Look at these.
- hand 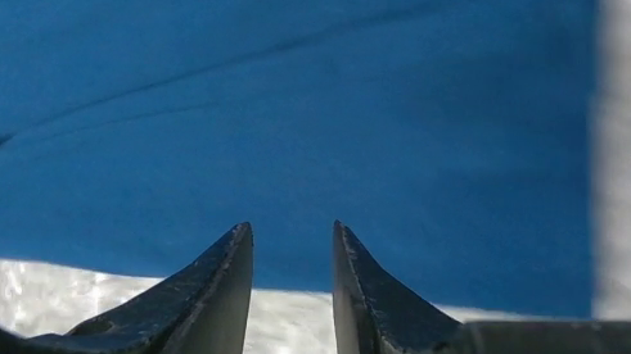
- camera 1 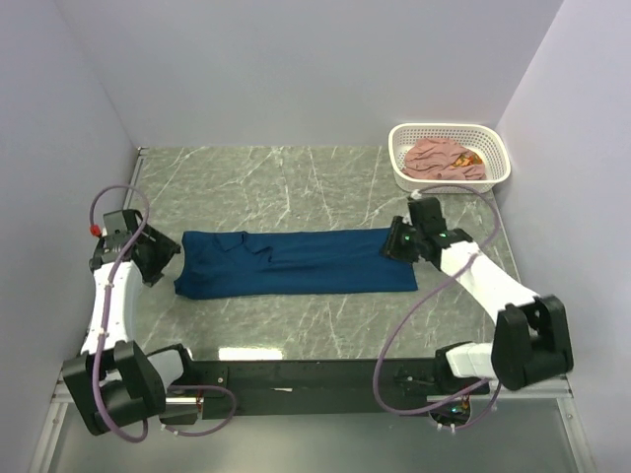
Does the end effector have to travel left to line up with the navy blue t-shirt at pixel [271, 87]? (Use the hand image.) Yep
